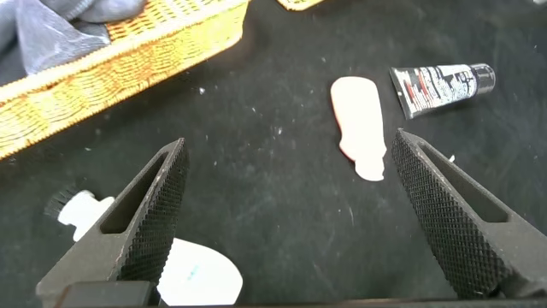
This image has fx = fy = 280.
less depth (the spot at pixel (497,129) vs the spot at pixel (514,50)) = the spot at pixel (497,129)
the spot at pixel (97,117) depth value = 243 millimeters
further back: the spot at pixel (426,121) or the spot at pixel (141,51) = the spot at pixel (426,121)
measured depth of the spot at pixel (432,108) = 351 millimeters
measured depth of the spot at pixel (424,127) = 352 millimeters
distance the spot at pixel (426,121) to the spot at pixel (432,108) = 18 millimeters
